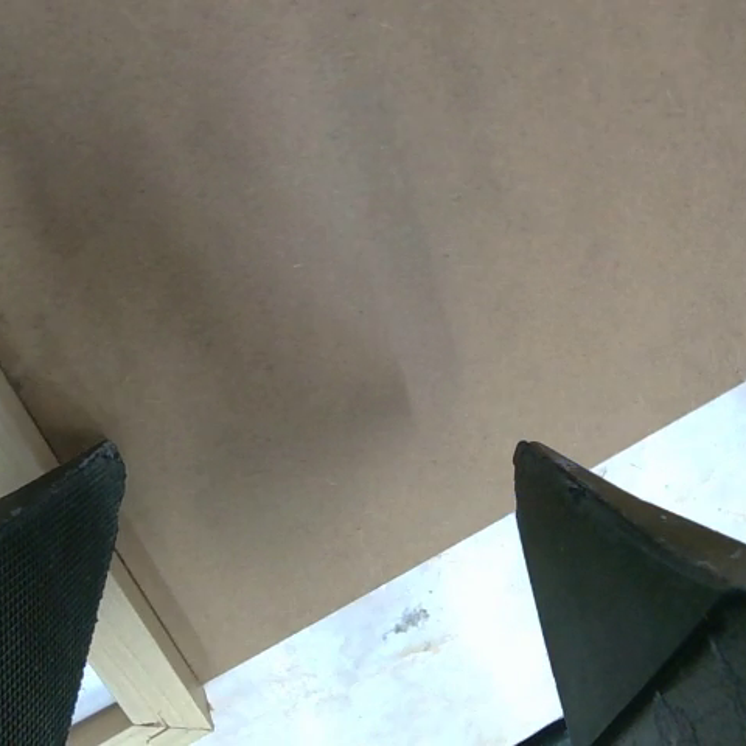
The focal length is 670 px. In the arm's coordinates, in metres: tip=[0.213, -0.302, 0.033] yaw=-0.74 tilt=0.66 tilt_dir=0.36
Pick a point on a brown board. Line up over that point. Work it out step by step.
Brown board: at (348, 241)
Where the gripper would land: (292, 430)
Offset right in the image: about 0.013 m
Offset up in the image: about 0.046 m
Image right, in the arm's axes = (cos(yaw), sin(yaw)) = (cos(-0.74), sin(-0.74)) = (0.738, -0.674)
Image up, in the arm's axes = (-sin(yaw), cos(yaw)) = (0.674, 0.738)
Move = offset right * image right + offset up * image up = 0.013 * (0.738, -0.674) + 0.046 * (0.674, 0.738) = (0.041, 0.025) m
Target = tip + move = (0.213, -0.302) + (0.041, 0.025) = (0.254, -0.277) m
Length of the move = sqrt(0.041^2 + 0.025^2) = 0.048 m
Lined up before moving (within 0.02 m)? 0.048 >= 0.02, so no
